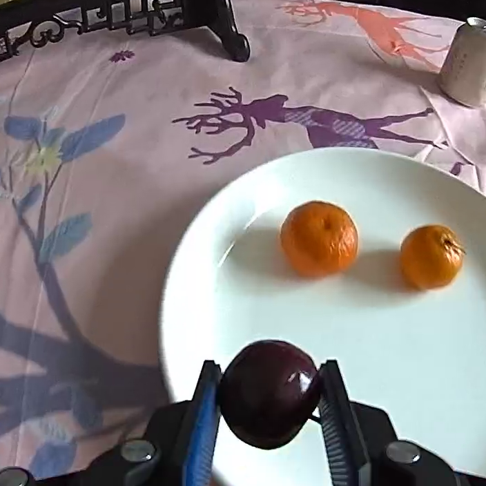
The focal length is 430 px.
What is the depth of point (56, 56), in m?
0.39
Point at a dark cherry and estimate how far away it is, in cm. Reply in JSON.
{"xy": [269, 391], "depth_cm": 10.8}
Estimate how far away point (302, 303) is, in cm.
24.6
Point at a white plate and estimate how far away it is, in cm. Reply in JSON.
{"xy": [469, 366], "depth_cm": 23.4}
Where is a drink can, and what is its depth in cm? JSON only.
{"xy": [480, 51], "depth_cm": 35.7}
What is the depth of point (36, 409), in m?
0.20
